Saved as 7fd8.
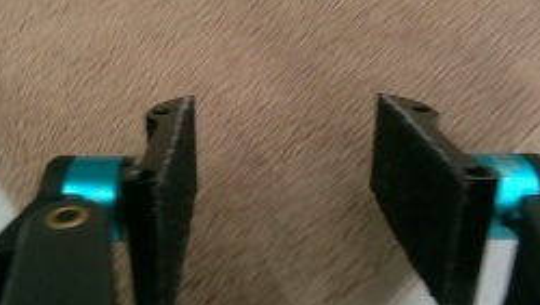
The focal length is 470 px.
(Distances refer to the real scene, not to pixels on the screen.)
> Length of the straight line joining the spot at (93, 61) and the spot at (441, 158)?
Approximately 4.8 in
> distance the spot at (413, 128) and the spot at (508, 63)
Approximately 2.7 in
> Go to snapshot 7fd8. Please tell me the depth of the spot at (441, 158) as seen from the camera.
Approximately 3.1 in
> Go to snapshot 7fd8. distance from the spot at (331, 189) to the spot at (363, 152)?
Approximately 0.5 in
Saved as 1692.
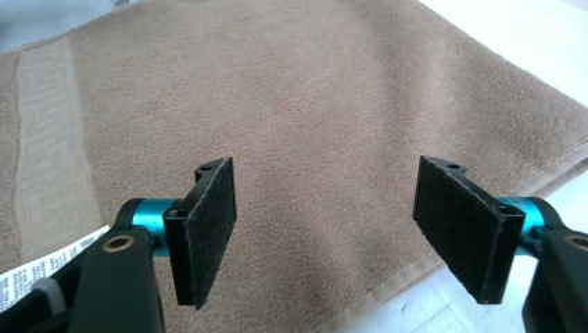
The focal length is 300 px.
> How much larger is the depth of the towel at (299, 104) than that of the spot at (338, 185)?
Approximately 1.5 in
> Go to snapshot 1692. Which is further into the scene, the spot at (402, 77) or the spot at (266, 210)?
The spot at (402, 77)
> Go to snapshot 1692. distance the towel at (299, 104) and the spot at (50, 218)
Approximately 7.0 in
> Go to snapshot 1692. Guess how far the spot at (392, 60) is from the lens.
Approximately 9.4 in
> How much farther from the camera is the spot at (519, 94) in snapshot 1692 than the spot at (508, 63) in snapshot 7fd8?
2.7 in
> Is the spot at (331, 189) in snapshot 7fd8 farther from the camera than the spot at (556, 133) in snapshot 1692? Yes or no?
No
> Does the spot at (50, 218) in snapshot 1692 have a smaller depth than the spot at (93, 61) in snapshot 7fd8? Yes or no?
No
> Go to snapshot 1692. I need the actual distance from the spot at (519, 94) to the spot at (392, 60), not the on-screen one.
Approximately 3.6 in
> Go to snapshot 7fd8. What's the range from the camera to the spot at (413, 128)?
Approximately 3.5 in
